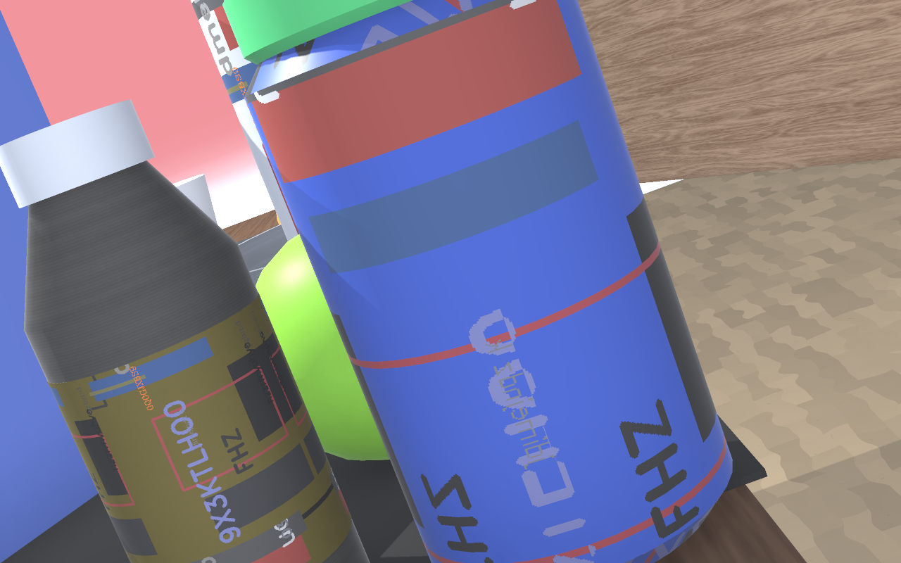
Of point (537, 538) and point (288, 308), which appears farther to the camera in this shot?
point (288, 308)

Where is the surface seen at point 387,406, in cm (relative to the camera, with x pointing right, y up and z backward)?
(-1.2, -2.5, -22.7)

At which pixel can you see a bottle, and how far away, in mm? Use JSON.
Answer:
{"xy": [166, 358], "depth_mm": 230}

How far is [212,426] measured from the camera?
234 millimetres

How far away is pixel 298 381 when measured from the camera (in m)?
0.310

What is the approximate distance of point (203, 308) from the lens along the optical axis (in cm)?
23.4

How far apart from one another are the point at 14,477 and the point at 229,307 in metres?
0.198

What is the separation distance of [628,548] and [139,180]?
0.404 ft

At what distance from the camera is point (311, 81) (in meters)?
0.204

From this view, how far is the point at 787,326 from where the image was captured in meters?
2.730

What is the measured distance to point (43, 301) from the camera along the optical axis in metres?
0.232

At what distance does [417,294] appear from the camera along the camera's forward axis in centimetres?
21.0

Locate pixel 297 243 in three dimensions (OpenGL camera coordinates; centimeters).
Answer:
(-4.3, 1.1, -32.5)

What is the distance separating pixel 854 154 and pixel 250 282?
413.0 centimetres

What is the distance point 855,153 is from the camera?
13.370ft

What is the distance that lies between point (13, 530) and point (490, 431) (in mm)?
243

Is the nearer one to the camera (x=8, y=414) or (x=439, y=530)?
(x=439, y=530)

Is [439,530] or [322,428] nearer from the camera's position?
[439,530]
